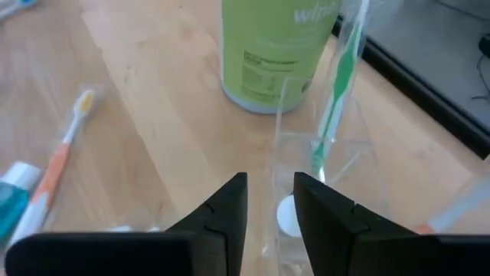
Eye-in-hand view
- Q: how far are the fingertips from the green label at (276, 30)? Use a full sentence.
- From the fingertips, the distance to the green label comes to 125 mm.
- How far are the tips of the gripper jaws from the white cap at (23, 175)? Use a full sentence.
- The white cap at (23, 175) sits 222 mm from the gripper's fingertips.
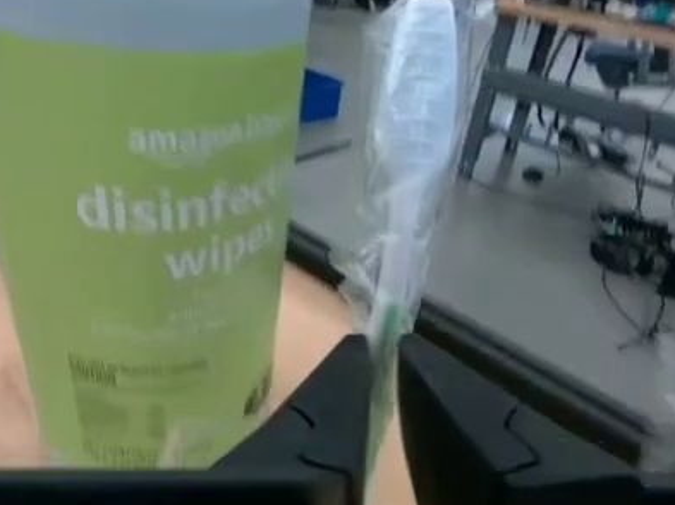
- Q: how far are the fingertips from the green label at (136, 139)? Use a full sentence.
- From the fingertips, the distance to the green label comes to 85 mm.
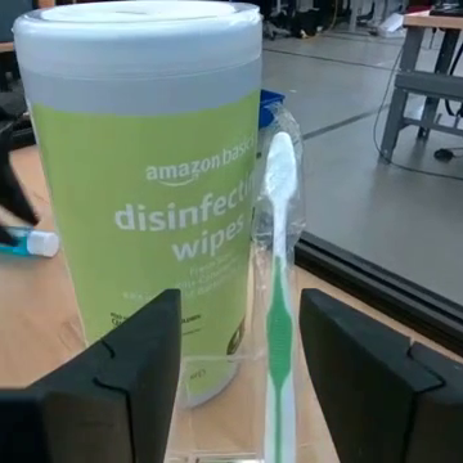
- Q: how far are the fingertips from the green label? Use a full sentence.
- From the fingertips, the distance to the green label comes to 75 mm.
